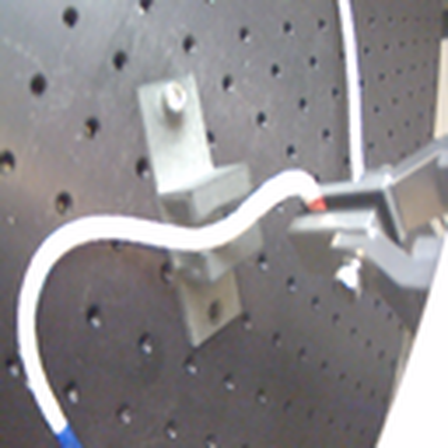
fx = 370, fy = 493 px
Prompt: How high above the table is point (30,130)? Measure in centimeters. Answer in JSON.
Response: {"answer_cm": 0.0}

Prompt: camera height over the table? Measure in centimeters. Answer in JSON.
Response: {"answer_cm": 13.4}

